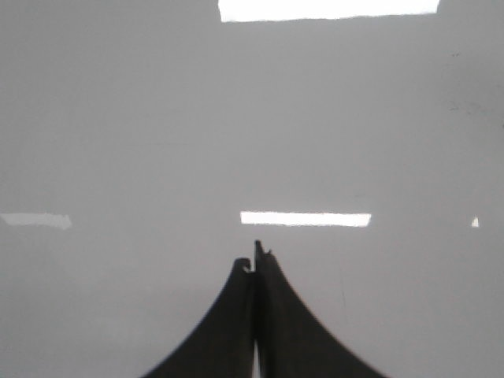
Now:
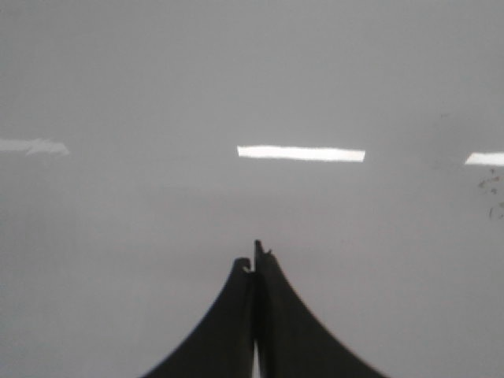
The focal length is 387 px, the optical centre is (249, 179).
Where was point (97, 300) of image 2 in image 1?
[72, 268]
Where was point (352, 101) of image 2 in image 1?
[355, 45]
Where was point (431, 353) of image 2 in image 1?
[476, 319]
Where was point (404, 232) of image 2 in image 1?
[426, 176]
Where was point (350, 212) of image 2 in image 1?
[363, 156]
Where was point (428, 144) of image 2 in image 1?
[441, 83]
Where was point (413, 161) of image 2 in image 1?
[427, 100]
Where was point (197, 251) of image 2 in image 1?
[190, 207]
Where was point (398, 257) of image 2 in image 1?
[422, 204]
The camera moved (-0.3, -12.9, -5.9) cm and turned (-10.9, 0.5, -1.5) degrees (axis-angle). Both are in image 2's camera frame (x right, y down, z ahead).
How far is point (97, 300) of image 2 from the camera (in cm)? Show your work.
In image 1: (72, 268)
Lens distortion: small
Corrected for the turn = (72, 268) rotated by (10.9, -0.5, 1.5) degrees = (71, 188)
Disparity in y = 188 - 300 = -112 px
Pixels from centre = 188 - 179 = 9 px
Depth = (focal length × move down - pixels from centre × move ahead) / disparity = (387 × (-12.9) - 9 × (-5.9)) / (-112) = (-4992.3 - (-53.1)) / (-112) = -4939.2 / (-112) = 44.1 cm
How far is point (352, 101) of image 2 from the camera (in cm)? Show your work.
In image 1: (355, 45)
Lens distortion: small
Corrected for the turn = (355, 45) rotated by (10.9, -0.5, 1.5) degrees = (366, -41)
Disparity in y = -41 - 101 = -142 px
Pixels from centre = -41 - 179 = -220 px
Depth = (focal length × move down - pixels from centre × move ahead) / disparity = (387 × (-12.9) - (-220) × (-5.9)) / (-142) = (-4992.3 - 1298) / (-142) = -6290.3 / (-142) = 44.3 cm
